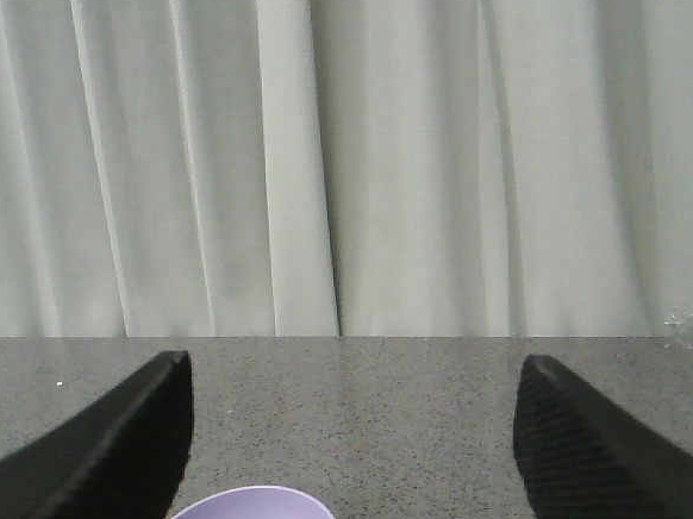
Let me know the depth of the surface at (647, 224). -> 76.8 centimeters
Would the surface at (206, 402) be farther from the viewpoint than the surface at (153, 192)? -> nope
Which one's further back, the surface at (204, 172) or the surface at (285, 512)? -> the surface at (204, 172)
